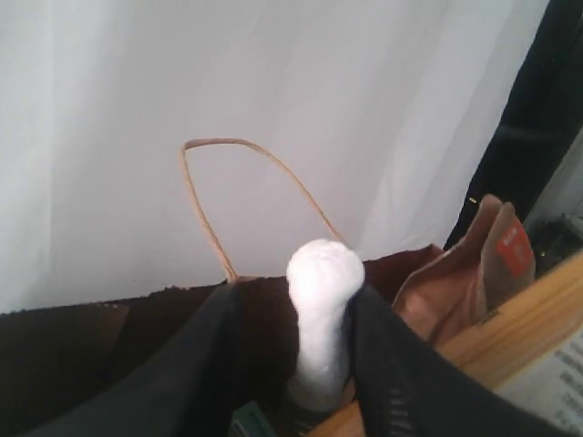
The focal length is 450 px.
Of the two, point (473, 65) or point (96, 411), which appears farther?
point (473, 65)

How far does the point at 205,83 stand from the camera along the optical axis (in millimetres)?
438

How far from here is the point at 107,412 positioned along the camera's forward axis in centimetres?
6.5

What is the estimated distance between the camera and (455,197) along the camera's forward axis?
83.1 centimetres

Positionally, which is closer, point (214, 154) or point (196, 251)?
point (214, 154)

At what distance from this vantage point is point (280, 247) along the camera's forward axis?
65.4 cm

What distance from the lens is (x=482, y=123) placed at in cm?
74.0

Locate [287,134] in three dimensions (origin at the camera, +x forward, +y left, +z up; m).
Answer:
(0.543, 0.004, 0.077)

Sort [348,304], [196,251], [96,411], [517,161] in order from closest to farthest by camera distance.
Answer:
[96,411] → [348,304] → [196,251] → [517,161]

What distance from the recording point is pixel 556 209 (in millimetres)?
2198

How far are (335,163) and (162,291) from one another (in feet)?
1.611

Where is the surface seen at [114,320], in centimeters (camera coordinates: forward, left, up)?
(14.7, 5.7, -4.0)

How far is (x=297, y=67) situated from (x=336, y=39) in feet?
0.192

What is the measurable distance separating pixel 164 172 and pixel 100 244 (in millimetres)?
99

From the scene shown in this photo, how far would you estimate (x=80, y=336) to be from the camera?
5.58 inches

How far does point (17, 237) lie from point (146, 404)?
0.424 meters

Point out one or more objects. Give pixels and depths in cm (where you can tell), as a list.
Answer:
- brown paper bag [100,313]: 14.2 cm
- marshmallow [322,274]

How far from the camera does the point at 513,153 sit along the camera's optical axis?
5.987 feet
